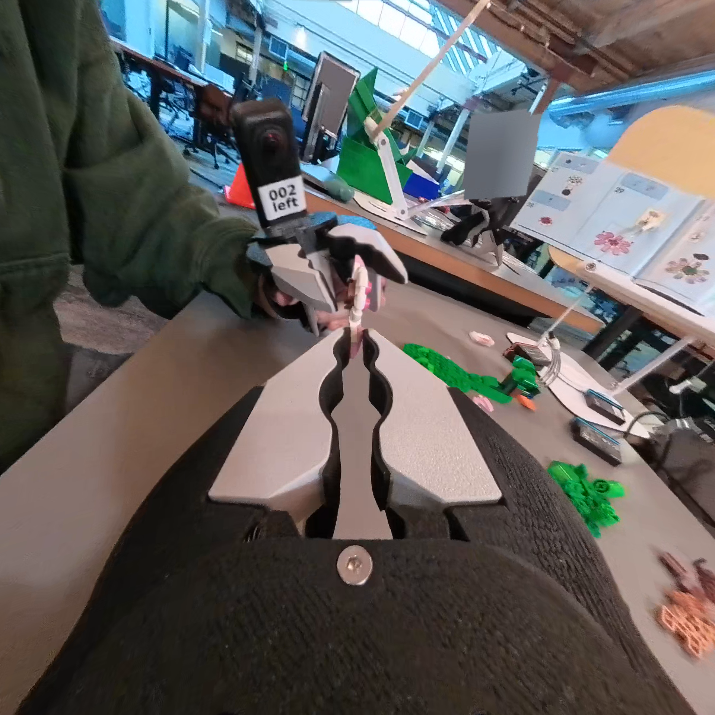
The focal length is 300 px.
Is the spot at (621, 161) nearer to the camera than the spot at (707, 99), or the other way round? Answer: The spot at (621, 161)
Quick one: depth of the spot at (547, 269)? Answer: 3.010 m
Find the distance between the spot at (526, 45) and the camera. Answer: 4.487 m
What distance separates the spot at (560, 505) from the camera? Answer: 0.063 m
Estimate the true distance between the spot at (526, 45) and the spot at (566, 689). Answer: 6.946 m
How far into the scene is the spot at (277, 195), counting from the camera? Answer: 0.256 m
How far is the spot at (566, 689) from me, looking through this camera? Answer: 0.038 m
